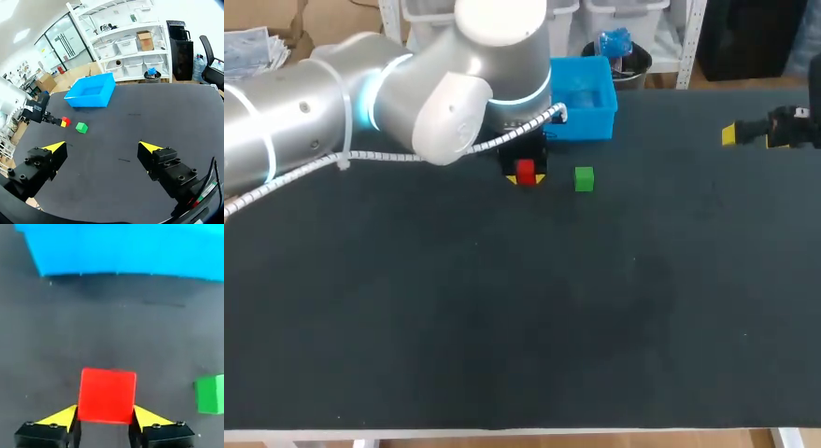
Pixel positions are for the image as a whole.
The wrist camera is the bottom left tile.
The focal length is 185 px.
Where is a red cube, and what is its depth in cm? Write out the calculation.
Position in the image: (106, 395)
Opposite edges: (78, 394), (135, 399)
Apparent size = sqrt((135 - 78)^2 + (399 - 394)^2) = 57 px
Physical size: about 3.6 cm
Distance from the camera = focal length * physical size / apparent size = 185 * 3.6 / 57 = 11.7 cm
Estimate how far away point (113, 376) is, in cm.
11.3
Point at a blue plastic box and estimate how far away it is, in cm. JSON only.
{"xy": [132, 255], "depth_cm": 14.3}
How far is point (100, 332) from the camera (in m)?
0.15
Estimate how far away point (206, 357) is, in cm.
15.0
